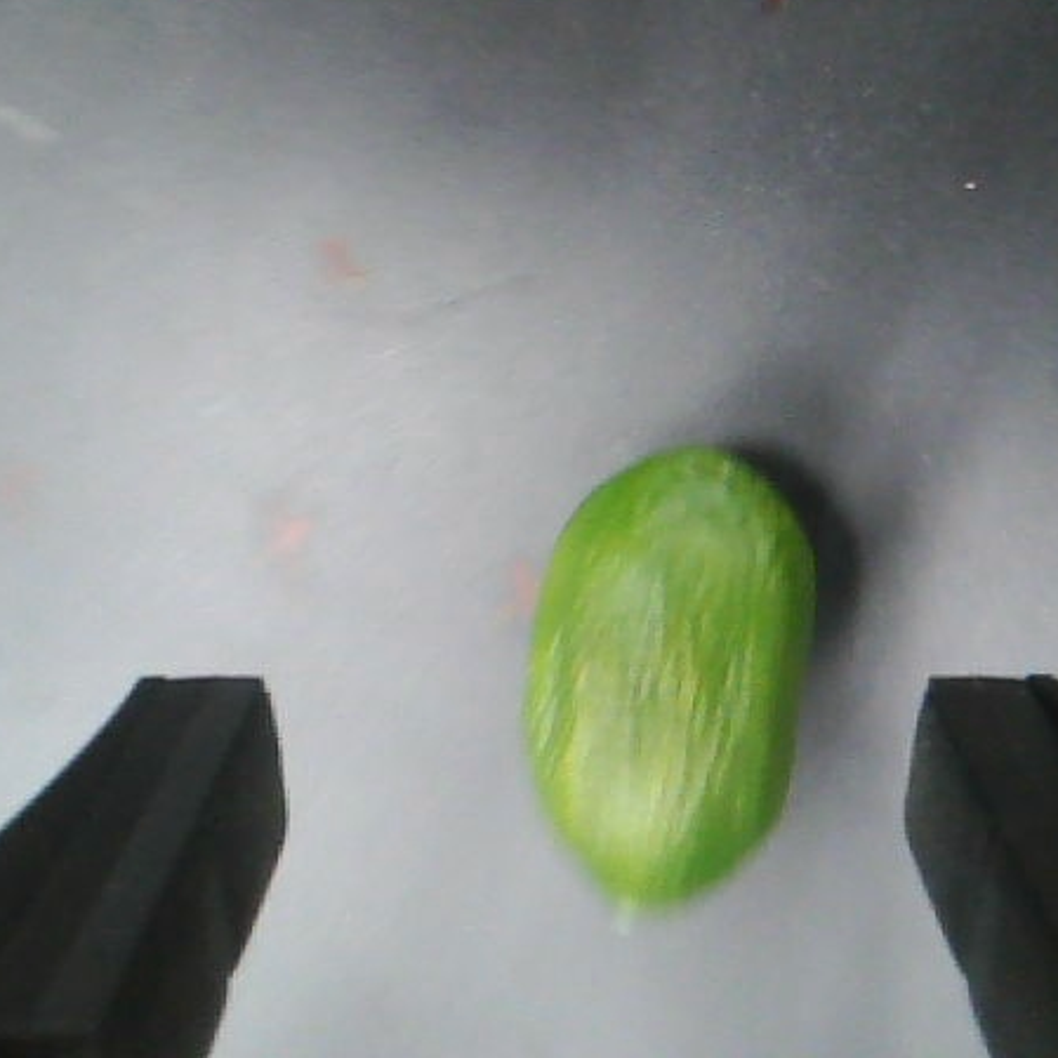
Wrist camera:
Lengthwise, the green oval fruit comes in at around 8.4 cm.
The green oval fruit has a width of 4.9 cm.
